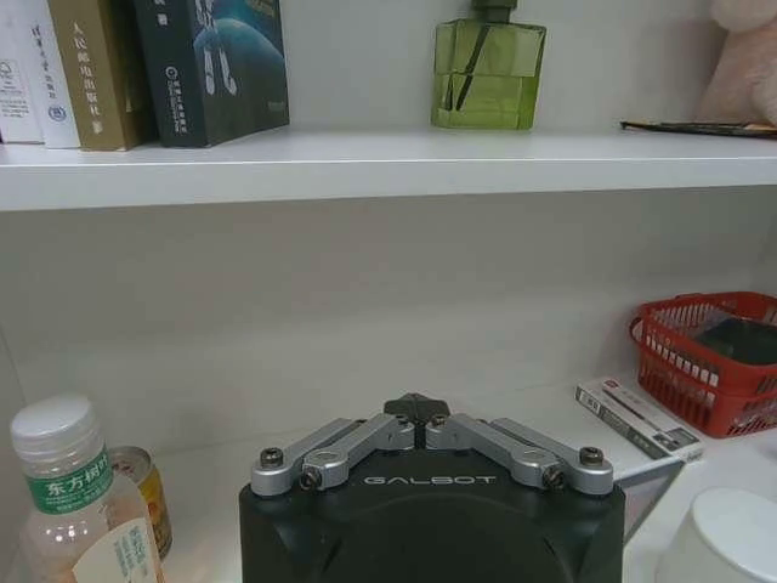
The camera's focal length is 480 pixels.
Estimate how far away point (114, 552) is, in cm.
27.0
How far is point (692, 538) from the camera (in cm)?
31.8
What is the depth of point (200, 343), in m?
0.46
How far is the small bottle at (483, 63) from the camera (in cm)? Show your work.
Real size ≈ 9.1 cm
Edges: (434, 61), (540, 66)
Apparent size = sqrt((540 - 434)^2 + (66 - 61)^2) = 106 px
Depth = focal length * real size / apparent size = 480 * 9.1 / 106 = 41.2 cm
